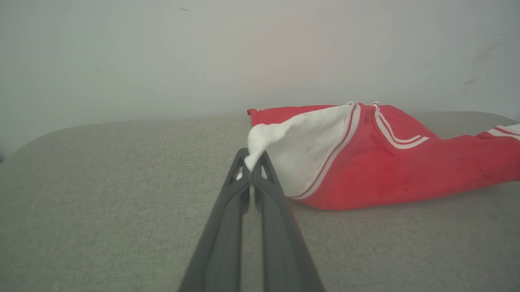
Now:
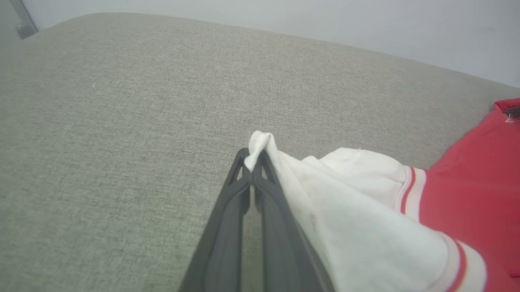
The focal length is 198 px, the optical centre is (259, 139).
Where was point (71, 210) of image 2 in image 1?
out of view
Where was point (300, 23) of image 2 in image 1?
[260, 95]
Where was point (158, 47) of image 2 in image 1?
[120, 194]
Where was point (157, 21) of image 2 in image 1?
[115, 146]
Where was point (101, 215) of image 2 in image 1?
out of view
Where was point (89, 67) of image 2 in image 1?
[47, 252]
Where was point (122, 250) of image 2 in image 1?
out of view
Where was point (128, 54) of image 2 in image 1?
[89, 217]
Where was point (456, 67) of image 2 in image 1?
[409, 102]
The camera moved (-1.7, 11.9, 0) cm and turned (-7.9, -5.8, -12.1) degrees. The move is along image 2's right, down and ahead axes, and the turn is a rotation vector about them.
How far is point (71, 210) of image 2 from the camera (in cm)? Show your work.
In image 1: out of view, so can't triangulate
Depth ≈ 11.7 cm
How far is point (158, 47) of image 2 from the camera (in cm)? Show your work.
In image 1: (120, 194)
Lens distortion: small
Without the rotation = (120, 194) rotated by (7.9, 5.8, 12.1) degrees = (145, 138)
Disparity in y = 138 − 47 = 91 px
Pixels from centre = 138 − 139 = -1 px
Depth = (focal length × move down − pixels from centre × move ahead) ÷ disparity = (198 × 11.9 − (-1) × 0) ÷ 91 = (2356.2 − 0) ÷ 91 = 2356.2 ÷ 91 = 25.9 cm
